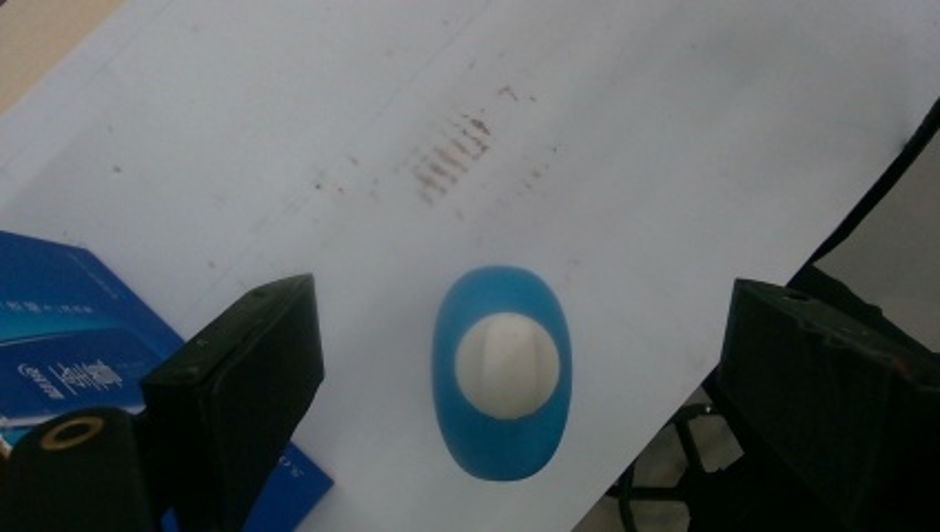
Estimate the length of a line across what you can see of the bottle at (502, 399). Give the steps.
Real span ≈ 7.8 cm
Opposite edges: (502, 267), (502, 479)
Span in pixels = 479 - 267 = 212 px
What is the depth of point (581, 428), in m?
0.332
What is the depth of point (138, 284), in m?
0.342
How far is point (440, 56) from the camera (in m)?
0.357
